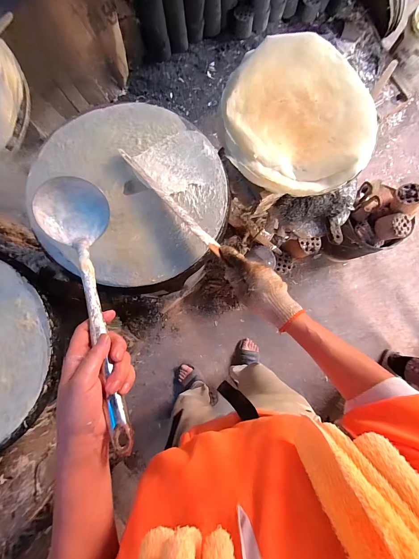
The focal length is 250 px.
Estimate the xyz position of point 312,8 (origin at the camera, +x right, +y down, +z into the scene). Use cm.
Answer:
(53.2, -140.2, 131.5)

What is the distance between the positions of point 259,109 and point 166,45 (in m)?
1.007

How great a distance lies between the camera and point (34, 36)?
103.9 cm

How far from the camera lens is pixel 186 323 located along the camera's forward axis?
1.289m

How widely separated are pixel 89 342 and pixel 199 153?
0.413 m

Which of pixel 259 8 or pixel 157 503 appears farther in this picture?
pixel 259 8

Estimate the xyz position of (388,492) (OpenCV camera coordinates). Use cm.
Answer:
(11.9, 14.1, 16.8)

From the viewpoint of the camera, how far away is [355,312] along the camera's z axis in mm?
1347

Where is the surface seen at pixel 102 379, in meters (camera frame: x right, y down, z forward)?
(-0.118, 0.109, 0.279)

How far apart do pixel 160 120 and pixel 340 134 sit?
417mm

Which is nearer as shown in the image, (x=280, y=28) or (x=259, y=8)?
(x=259, y=8)

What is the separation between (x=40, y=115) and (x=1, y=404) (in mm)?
1355

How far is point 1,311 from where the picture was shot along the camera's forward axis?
45.7cm

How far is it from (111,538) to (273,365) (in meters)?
1.130

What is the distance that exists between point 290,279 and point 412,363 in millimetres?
601

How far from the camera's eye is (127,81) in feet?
4.141

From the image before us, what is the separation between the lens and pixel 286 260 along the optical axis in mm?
1074

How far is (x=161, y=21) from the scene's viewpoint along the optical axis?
1.118 metres

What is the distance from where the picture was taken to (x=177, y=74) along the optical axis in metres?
1.278

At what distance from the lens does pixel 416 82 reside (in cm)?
148.8

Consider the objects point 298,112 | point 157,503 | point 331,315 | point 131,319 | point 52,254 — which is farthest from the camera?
point 331,315

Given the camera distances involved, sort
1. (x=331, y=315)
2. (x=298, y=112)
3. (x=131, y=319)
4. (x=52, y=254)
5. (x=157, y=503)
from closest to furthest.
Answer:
(x=157, y=503) < (x=52, y=254) < (x=298, y=112) < (x=131, y=319) < (x=331, y=315)
